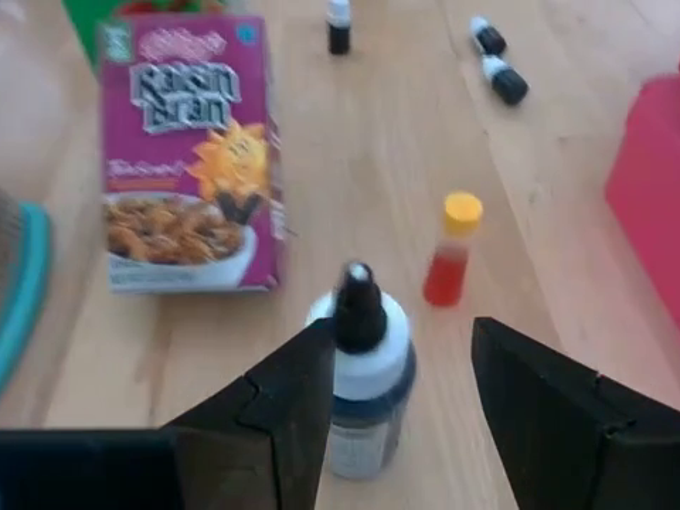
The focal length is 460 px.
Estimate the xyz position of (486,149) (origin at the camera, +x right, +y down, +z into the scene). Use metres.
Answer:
(0.098, -0.070, 0.301)

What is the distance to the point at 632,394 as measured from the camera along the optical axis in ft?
0.216

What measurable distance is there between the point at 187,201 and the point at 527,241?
0.589 feet

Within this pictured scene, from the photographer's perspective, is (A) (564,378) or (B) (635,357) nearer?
(A) (564,378)

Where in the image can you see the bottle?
[359,360]

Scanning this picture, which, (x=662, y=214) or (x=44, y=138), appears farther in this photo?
(x=44, y=138)

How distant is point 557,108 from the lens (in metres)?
0.326

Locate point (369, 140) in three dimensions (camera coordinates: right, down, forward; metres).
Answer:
(0.020, -0.077, 0.309)

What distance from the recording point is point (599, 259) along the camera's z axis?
0.244 metres

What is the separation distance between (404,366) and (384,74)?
0.954 ft

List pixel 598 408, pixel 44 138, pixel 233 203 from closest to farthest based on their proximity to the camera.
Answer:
pixel 598 408
pixel 233 203
pixel 44 138

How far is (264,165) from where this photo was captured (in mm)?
204

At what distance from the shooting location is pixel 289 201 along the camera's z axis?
10.87 inches

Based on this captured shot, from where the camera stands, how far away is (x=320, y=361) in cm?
8.4

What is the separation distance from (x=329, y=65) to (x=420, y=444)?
29.2 cm

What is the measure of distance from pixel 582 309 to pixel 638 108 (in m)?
0.107

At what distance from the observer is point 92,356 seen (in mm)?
218

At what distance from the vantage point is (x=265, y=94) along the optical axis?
20.4 cm
